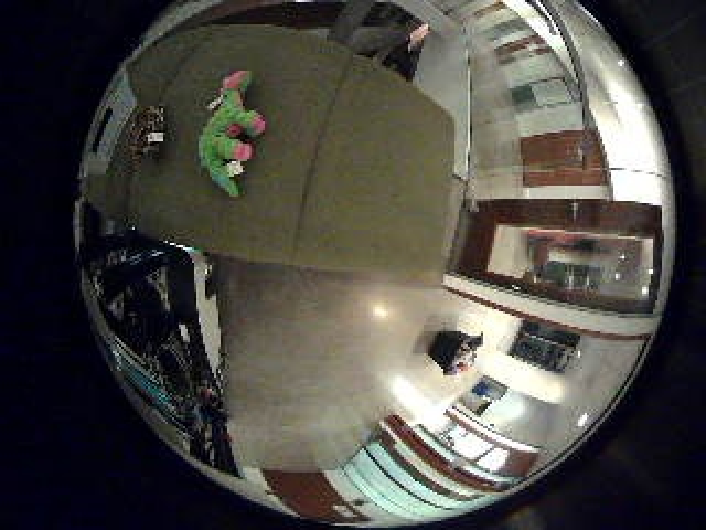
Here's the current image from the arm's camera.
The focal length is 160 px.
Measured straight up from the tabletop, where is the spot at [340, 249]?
0.000 m.

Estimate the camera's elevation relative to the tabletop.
0.430 m.

